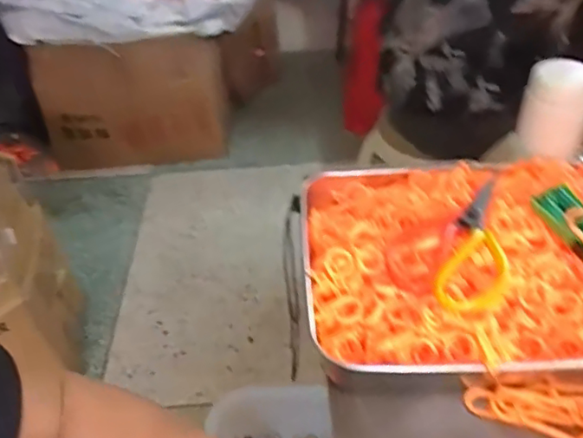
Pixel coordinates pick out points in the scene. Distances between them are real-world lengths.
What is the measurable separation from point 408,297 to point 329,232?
4.03 inches

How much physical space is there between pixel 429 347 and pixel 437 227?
9.9cm

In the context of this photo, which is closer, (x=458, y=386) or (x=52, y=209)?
(x=458, y=386)

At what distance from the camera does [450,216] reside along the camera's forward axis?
49.1cm

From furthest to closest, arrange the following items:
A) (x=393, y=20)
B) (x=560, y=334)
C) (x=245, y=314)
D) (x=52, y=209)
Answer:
(x=52, y=209) → (x=245, y=314) → (x=393, y=20) → (x=560, y=334)

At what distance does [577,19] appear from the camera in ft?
3.273

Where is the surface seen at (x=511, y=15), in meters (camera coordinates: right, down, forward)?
(0.354, -0.329, 0.958)

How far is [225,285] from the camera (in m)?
1.471

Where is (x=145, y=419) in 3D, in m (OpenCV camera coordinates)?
(-0.086, 0.117, 0.337)

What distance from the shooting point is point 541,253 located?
0.466 meters

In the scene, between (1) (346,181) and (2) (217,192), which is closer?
(1) (346,181)

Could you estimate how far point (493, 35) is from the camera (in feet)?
3.186

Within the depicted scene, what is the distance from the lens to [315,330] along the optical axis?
455 millimetres

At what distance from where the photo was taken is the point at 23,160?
1914mm

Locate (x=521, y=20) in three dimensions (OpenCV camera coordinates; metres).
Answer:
(0.372, -0.322, 0.964)

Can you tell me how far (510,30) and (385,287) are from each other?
686mm

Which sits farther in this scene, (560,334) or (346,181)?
(346,181)

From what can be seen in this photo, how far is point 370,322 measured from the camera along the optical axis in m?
0.446

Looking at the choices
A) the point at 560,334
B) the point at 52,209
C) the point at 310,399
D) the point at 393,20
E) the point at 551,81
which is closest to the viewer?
the point at 560,334

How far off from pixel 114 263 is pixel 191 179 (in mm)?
407

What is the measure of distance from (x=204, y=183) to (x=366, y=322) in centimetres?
145.3

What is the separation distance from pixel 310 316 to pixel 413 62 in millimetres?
744

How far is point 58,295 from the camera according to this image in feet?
4.275
